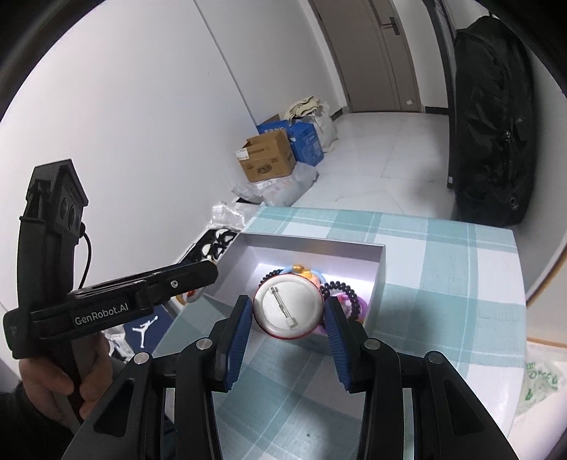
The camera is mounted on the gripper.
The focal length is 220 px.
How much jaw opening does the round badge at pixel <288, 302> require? 0.038 m
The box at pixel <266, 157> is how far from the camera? That's 1.077 m.
